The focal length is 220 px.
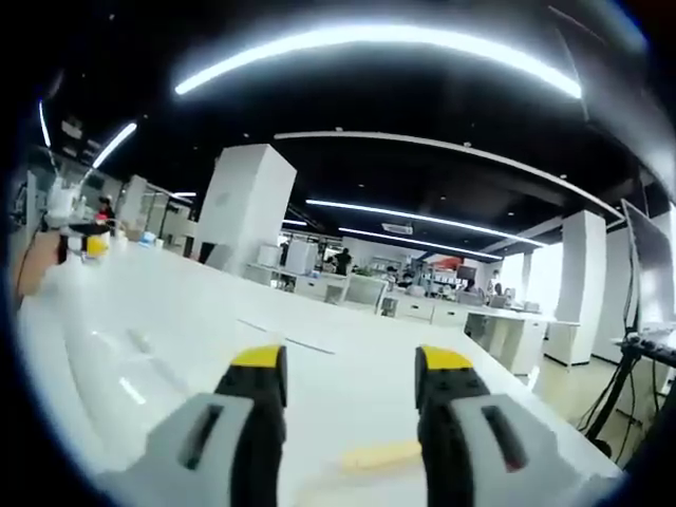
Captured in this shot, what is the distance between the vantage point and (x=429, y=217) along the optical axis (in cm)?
459.1

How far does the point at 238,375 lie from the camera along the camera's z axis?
0.235 feet

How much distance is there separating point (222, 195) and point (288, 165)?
1335 mm

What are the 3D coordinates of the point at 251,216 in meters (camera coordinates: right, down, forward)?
(-1.478, -0.551, 3.068)

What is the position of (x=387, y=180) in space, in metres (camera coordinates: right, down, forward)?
(0.645, -1.289, 3.762)

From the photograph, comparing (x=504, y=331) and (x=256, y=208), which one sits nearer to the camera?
(x=504, y=331)

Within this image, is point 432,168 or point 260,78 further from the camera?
point 432,168

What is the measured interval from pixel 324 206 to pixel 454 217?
2960mm

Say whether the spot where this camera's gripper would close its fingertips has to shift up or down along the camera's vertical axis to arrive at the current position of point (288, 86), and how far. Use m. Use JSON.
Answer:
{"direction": "up", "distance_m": 2.020}

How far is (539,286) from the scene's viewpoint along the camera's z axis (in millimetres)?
3608

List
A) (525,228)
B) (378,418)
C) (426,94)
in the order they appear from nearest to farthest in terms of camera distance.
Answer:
(378,418)
(426,94)
(525,228)

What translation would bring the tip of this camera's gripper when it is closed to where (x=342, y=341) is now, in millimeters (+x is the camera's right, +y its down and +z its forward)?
(-31, 167, 398)

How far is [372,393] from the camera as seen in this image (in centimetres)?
29.0

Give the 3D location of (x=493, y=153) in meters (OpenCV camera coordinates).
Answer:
(1.889, -1.310, 2.279)

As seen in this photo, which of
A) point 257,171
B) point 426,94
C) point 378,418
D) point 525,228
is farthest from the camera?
point 525,228

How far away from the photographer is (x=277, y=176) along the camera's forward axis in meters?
3.495

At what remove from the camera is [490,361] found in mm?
470

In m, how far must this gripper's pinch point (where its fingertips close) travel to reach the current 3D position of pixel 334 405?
0.188

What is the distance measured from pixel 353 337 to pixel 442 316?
1.894m

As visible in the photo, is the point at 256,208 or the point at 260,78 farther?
the point at 256,208

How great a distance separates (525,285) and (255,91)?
6292 millimetres

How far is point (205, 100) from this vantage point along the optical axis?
2136 mm

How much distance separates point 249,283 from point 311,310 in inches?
17.45

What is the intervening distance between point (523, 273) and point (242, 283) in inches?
217.59

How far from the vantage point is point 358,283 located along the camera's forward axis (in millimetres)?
2238

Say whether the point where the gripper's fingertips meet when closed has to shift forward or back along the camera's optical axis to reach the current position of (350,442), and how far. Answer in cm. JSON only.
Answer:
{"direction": "forward", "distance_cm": 4.3}

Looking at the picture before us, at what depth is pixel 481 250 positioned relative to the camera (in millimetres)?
4429
